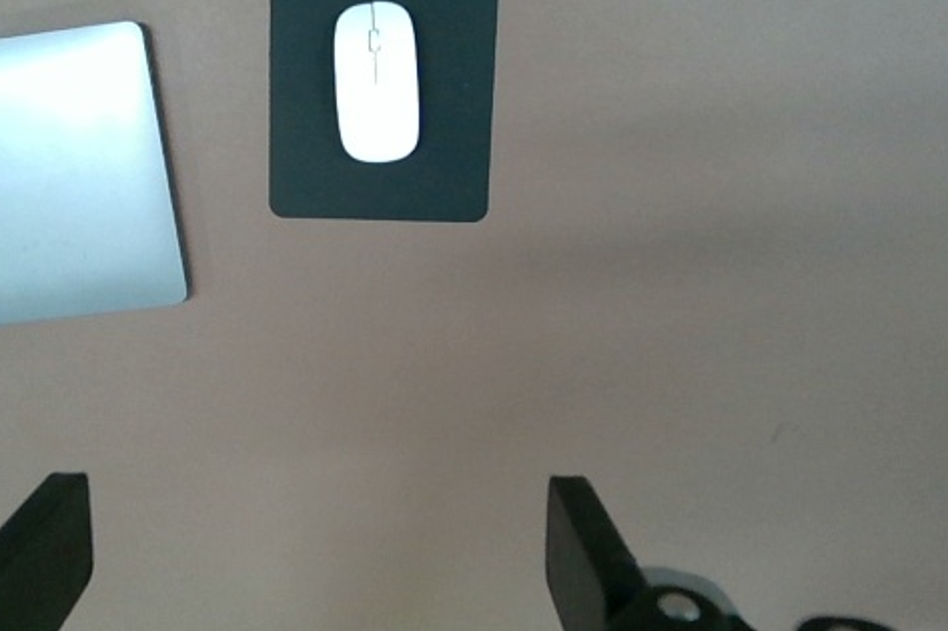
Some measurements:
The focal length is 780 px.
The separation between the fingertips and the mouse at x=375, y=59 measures 41.7 cm.
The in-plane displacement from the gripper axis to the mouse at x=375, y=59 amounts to 1.6 cm right and 14.3 cm up.
